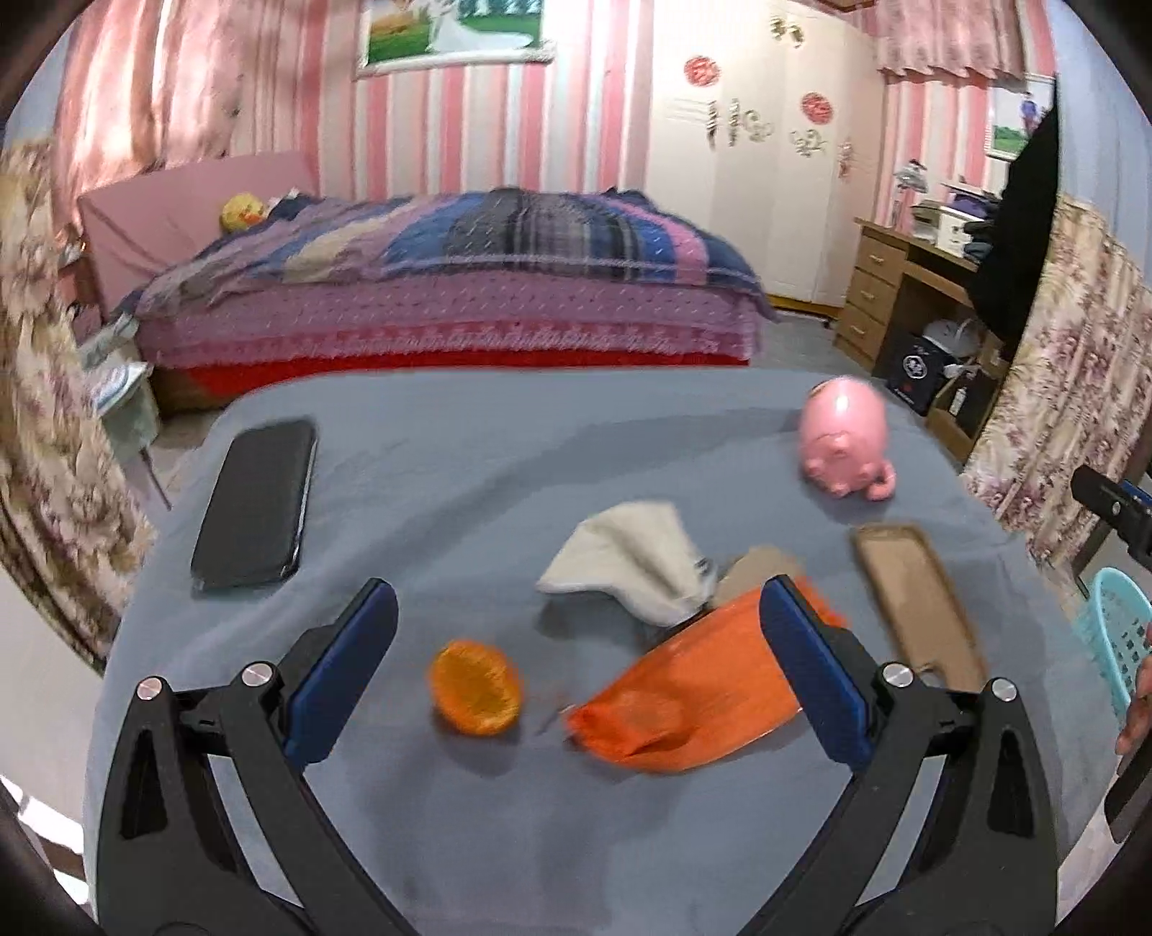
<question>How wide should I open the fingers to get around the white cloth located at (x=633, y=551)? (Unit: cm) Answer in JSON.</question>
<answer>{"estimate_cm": 8.2}</answer>
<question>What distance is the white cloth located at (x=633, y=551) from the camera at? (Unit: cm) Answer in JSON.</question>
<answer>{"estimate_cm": 23.4}</answer>
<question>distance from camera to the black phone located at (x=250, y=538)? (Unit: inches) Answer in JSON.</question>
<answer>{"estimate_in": 8.6}</answer>
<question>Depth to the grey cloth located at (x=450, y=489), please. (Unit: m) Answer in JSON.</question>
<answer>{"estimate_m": 0.274}</answer>
